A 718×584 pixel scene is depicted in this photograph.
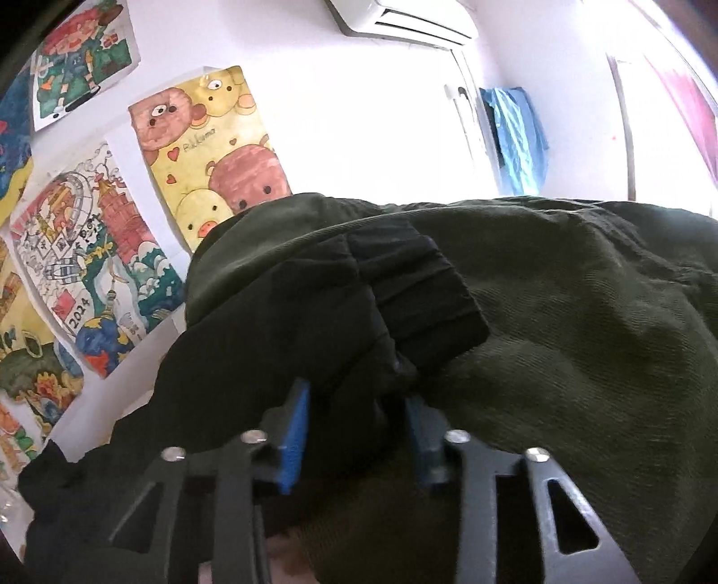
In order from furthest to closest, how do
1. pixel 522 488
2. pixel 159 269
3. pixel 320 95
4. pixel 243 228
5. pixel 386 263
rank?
pixel 320 95, pixel 159 269, pixel 243 228, pixel 386 263, pixel 522 488

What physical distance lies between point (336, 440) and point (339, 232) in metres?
0.12

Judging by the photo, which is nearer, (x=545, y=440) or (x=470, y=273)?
(x=545, y=440)

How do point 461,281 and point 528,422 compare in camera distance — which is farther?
point 461,281

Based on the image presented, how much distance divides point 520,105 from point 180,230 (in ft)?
8.32

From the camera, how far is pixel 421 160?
868 mm

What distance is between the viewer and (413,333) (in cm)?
11.5

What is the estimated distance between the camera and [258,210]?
304mm

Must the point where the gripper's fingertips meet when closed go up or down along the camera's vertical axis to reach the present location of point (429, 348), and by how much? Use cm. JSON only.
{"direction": "up", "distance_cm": 2.0}

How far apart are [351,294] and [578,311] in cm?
11.7

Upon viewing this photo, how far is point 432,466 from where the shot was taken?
0.223 ft

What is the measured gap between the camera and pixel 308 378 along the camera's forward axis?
117 mm

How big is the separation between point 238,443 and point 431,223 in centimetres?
16.2

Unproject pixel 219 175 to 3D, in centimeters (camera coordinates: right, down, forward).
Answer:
(-26.3, -25.7, 43.3)

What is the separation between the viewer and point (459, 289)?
11.6 centimetres

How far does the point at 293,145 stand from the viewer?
53.1 cm

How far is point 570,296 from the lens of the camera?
110 mm

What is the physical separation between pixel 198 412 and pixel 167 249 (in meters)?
0.41

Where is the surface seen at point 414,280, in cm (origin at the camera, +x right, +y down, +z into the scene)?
(2.7, -1.3, 12.5)

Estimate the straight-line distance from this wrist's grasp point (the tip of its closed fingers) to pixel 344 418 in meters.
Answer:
0.03

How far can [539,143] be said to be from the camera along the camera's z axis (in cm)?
169.8

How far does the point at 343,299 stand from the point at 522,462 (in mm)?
101

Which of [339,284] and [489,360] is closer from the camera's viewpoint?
[489,360]

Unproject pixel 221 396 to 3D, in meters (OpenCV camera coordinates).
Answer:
(-0.072, 0.046, 0.129)

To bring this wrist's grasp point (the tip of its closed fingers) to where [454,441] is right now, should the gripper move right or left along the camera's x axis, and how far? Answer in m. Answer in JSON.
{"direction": "right", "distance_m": 0.029}

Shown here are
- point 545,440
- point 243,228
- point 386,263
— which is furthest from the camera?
point 243,228

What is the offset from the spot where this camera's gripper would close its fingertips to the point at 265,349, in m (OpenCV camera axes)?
(-0.047, -0.016, 0.003)
